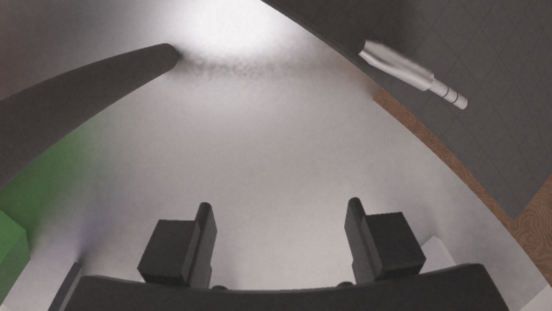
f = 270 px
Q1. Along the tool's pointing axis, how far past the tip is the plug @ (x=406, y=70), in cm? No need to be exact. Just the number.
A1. 2

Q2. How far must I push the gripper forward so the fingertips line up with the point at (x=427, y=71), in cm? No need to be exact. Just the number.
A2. 2

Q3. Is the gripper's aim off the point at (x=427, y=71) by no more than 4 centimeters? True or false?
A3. false

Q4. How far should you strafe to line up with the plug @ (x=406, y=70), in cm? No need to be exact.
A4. 5 right

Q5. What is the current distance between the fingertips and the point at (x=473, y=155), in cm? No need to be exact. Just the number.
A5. 13

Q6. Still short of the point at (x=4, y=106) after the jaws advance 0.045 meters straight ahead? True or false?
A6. true

